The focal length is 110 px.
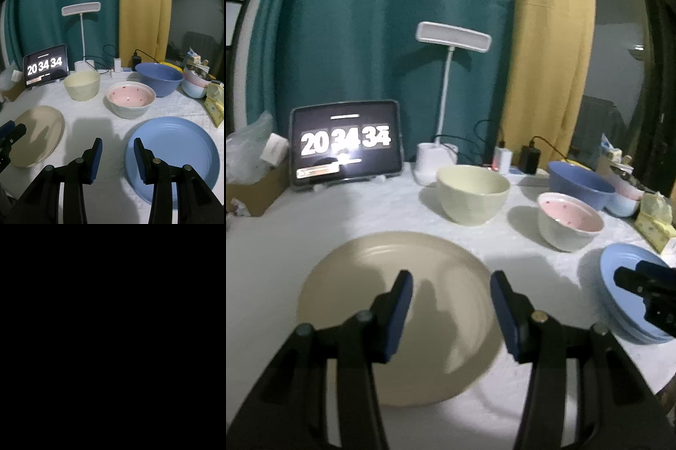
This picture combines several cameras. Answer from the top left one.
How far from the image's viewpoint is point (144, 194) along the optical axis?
0.116m

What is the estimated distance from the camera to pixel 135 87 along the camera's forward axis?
289 millimetres

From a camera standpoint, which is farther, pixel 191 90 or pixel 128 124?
pixel 191 90

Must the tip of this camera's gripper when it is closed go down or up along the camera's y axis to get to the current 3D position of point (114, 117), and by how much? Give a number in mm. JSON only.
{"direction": "up", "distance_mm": 23}

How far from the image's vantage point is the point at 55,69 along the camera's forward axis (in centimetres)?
41.5

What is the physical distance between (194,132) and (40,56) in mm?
656

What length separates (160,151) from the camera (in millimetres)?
178

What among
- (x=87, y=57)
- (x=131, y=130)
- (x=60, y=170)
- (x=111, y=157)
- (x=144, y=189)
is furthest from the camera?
(x=87, y=57)

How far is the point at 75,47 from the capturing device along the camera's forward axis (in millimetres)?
418

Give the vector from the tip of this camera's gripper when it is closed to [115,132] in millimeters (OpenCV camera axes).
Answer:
(-1, 9, 100)

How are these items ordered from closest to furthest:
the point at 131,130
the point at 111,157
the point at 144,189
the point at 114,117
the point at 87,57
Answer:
the point at 144,189, the point at 111,157, the point at 131,130, the point at 114,117, the point at 87,57

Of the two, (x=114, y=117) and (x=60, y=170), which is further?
(x=114, y=117)

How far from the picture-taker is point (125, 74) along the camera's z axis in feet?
1.411

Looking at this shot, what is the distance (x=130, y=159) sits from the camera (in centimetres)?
15.8

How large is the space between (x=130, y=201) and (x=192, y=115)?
0.278m

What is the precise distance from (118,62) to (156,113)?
26.1 centimetres

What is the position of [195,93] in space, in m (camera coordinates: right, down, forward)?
(0.288, -0.065, 0.278)

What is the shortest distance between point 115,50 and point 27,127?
1.586 feet

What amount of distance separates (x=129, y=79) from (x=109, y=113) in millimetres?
223

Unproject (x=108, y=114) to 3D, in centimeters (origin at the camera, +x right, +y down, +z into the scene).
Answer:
(-1.0, 0.7, 27.3)

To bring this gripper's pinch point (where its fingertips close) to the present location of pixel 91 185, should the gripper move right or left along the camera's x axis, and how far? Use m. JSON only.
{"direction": "left", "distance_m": 0.045}

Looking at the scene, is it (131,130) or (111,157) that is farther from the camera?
(131,130)

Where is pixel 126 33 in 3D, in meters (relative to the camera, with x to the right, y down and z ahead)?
(0.055, -0.331, 0.355)

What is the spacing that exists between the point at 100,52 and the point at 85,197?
1.736 feet

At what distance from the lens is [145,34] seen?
34.4cm

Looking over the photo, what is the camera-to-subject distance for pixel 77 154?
19.0 cm

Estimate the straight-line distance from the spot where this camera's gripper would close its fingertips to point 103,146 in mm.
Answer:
87
